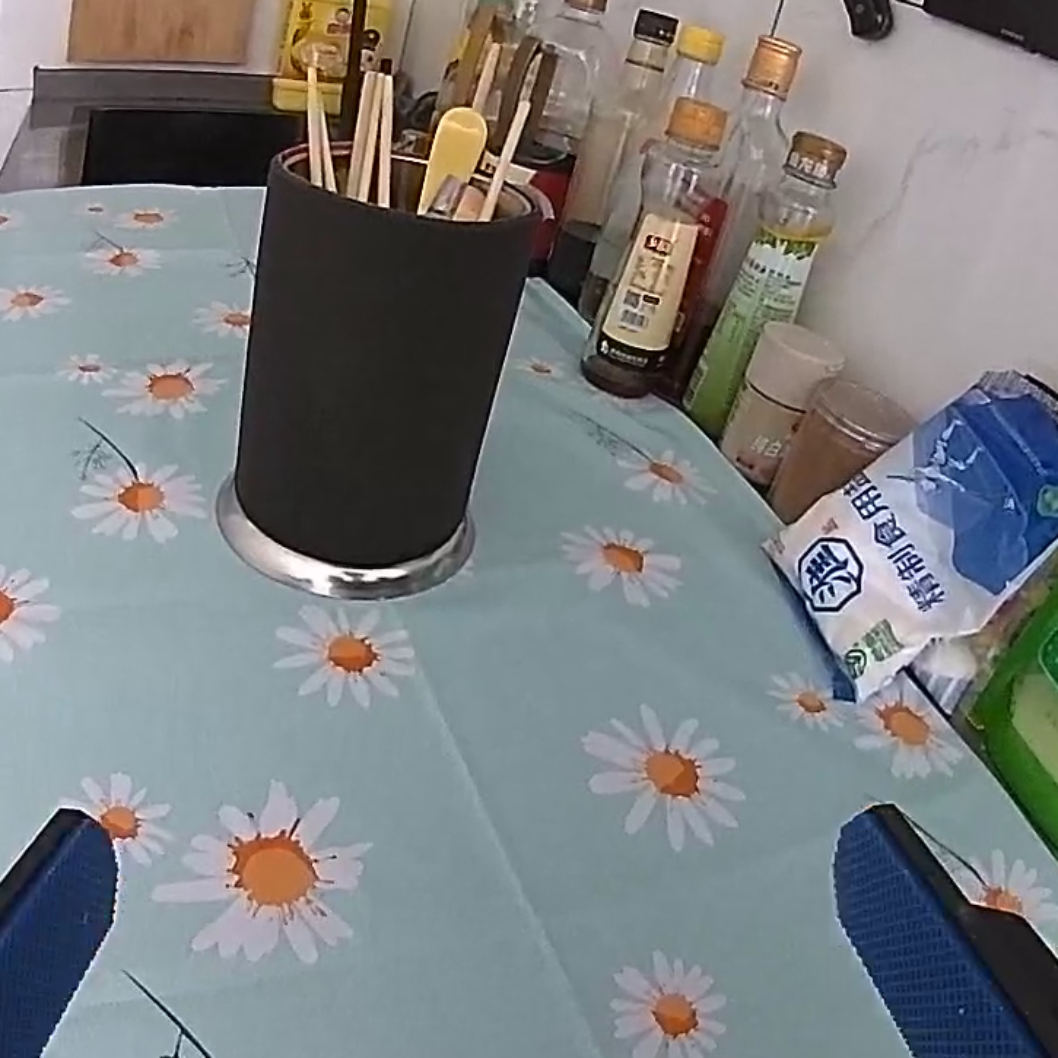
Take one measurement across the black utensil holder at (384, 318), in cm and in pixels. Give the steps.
Actual size ≈ 10.1 cm
Opposite edges: (248, 345), (496, 390)
Size in the image = √((496 − 248)² + (390 − 345)²) = 252 px
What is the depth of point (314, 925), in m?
0.257
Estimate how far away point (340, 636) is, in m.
0.359
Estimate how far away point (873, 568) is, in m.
0.415
